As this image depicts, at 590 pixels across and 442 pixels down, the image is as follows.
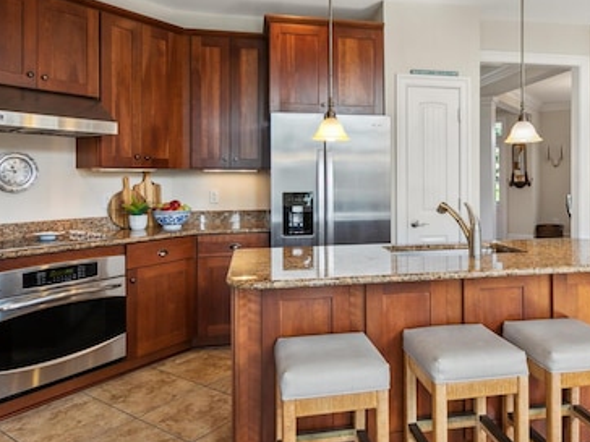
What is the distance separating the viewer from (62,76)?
3.10m

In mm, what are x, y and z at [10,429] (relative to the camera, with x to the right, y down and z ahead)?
(-1410, 1044, 2649)

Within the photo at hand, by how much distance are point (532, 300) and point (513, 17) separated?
2818 mm

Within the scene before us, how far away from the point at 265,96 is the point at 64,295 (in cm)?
201

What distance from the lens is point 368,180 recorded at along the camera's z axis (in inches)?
133

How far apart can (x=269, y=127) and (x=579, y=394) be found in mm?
2595

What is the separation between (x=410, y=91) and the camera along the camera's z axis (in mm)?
3543

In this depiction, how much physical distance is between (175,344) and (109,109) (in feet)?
5.59

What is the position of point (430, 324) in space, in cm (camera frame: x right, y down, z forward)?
(59, 44, 200)

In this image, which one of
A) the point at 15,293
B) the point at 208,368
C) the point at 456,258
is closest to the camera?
the point at 456,258

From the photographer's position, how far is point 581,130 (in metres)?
3.86

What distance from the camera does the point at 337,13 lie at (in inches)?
150

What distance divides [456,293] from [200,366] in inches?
79.5

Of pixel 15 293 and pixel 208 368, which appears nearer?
pixel 15 293

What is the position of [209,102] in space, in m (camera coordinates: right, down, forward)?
(-0.65, -0.95, 3.78)

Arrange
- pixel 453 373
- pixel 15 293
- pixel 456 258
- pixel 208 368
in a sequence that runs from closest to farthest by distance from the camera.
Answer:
pixel 453 373
pixel 456 258
pixel 15 293
pixel 208 368

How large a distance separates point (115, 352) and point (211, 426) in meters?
0.96

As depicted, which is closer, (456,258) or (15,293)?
(456,258)

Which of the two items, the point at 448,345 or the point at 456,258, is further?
the point at 456,258

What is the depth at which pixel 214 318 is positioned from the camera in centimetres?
365

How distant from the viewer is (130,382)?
3164 millimetres

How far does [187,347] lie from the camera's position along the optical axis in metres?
3.67

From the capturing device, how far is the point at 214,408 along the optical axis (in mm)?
2748
